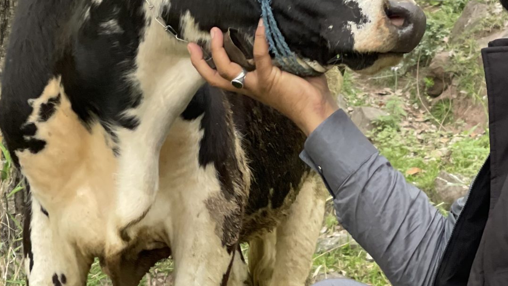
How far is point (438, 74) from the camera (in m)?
7.945
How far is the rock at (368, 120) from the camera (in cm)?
746.5
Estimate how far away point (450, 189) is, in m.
6.020
